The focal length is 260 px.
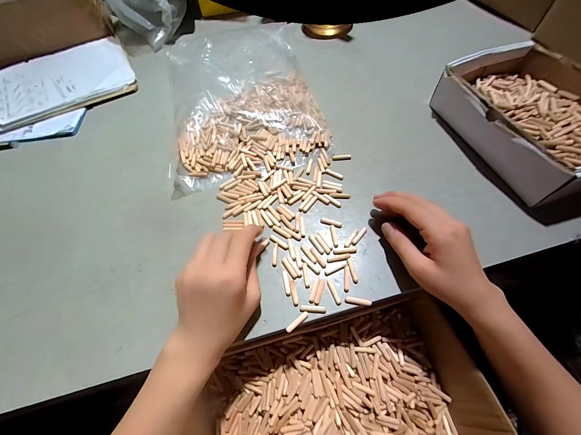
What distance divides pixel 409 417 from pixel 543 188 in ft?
1.139

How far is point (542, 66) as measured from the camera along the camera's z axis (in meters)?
0.441

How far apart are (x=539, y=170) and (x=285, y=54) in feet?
1.546

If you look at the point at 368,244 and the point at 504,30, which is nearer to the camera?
the point at 368,244

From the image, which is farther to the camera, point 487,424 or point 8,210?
point 8,210

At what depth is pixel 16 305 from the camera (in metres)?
0.326

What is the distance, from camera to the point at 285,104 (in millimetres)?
477

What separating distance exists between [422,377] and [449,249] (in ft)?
0.704

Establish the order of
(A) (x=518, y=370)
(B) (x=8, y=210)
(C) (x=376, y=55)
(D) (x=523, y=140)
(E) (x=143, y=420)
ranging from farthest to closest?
(C) (x=376, y=55) → (B) (x=8, y=210) → (D) (x=523, y=140) → (A) (x=518, y=370) → (E) (x=143, y=420)

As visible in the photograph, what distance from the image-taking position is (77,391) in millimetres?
282

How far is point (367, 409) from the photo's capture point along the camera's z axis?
1.053ft

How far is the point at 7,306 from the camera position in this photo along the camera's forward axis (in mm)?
326

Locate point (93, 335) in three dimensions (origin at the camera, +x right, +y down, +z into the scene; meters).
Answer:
(-0.230, 0.139, 0.302)

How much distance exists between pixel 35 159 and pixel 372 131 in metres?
0.591

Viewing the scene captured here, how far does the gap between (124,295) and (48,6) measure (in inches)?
26.22

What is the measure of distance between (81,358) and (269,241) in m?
0.249

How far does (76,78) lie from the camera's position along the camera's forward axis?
55.5 centimetres

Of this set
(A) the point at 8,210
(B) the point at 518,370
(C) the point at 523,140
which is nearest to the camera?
(B) the point at 518,370

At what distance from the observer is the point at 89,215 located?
38.1 centimetres

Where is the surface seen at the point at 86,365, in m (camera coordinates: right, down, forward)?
(-0.227, 0.165, 0.288)

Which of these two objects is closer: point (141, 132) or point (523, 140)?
point (523, 140)

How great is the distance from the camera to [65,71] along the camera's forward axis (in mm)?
570

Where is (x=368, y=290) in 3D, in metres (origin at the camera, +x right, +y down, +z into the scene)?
(0.092, 0.086, 0.306)
